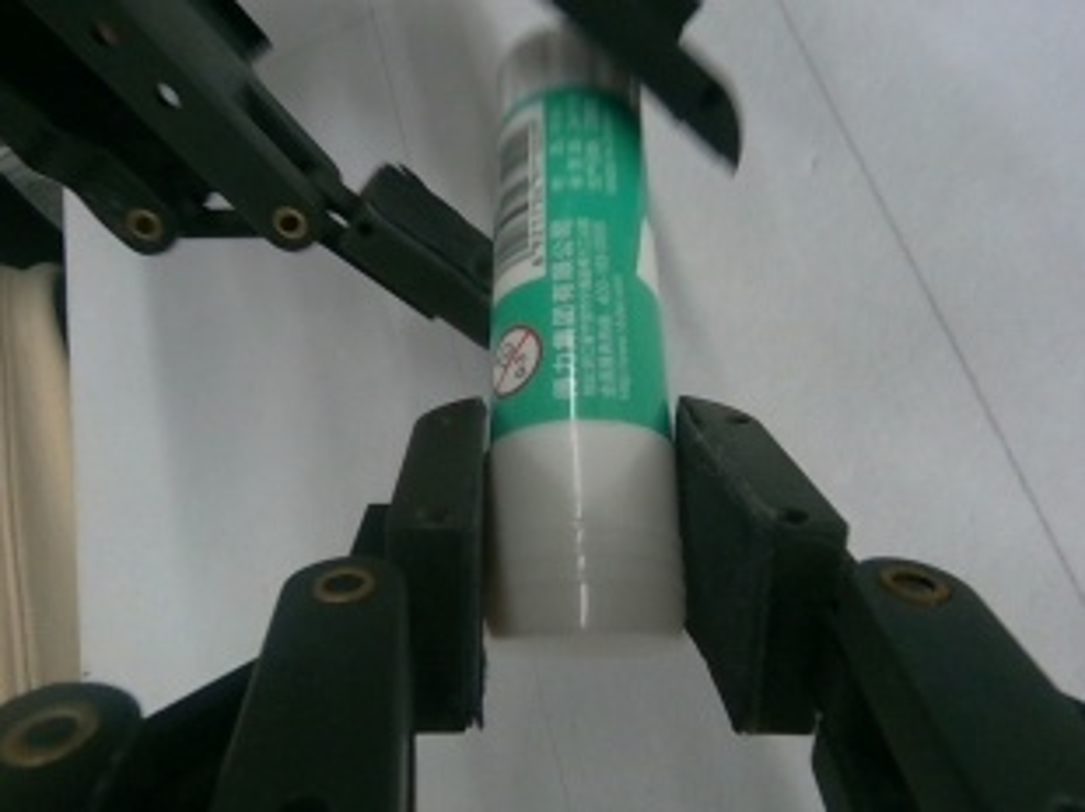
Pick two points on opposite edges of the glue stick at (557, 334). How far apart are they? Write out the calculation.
Physical size ~ 1.8 cm
Opposite edges: (491, 334), (659, 334)
Apparent size = 659 - 491 = 168 px
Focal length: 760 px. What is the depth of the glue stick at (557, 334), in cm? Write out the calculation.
Distance = focal length * physical size / apparent size = 760 * 1.8 / 168 = 8.1 cm
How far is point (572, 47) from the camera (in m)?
0.101
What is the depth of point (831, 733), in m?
0.068
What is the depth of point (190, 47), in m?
0.104
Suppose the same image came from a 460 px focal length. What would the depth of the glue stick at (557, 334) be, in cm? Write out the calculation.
Distance = focal length * physical size / apparent size = 460 * 1.8 / 168 = 4.9 cm
